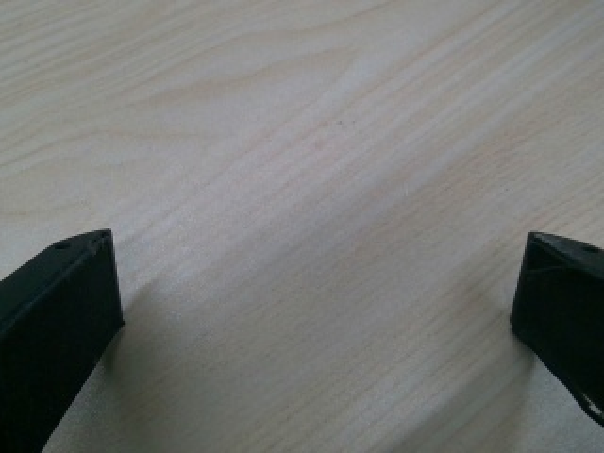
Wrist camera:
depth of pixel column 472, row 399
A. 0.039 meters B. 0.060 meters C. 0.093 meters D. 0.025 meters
C. 0.093 meters
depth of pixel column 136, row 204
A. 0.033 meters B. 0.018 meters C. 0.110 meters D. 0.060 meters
C. 0.110 meters
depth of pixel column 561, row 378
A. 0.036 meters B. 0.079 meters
B. 0.079 meters
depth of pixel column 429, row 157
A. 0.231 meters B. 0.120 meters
B. 0.120 meters
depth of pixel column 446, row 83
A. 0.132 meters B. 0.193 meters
A. 0.132 meters
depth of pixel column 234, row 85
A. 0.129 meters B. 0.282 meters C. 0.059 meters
A. 0.129 meters
